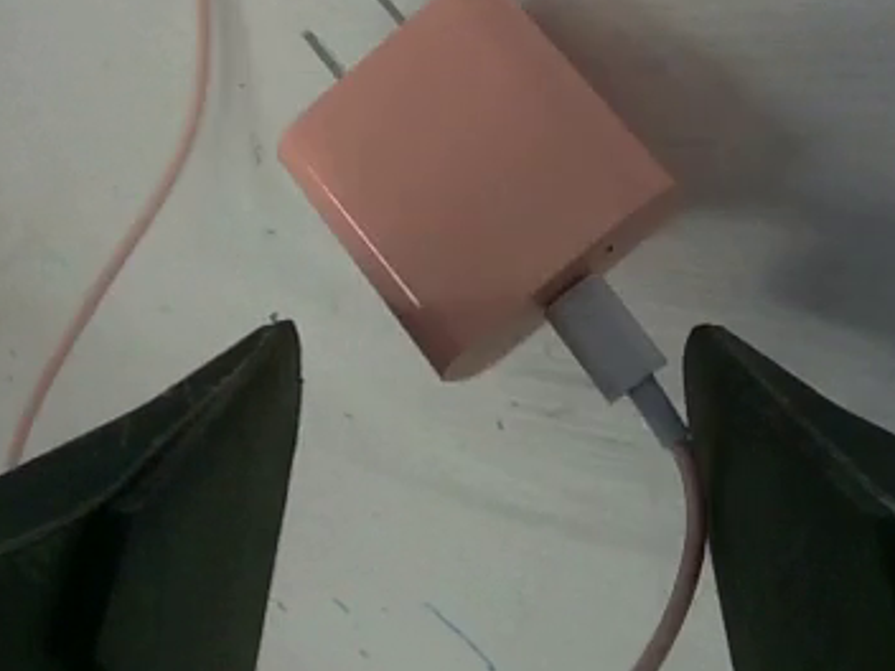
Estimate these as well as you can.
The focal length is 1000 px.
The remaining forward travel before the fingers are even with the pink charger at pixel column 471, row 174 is 0.4 inches.
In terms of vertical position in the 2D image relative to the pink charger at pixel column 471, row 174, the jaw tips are further down.
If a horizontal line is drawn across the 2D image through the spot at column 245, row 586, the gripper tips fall above it.
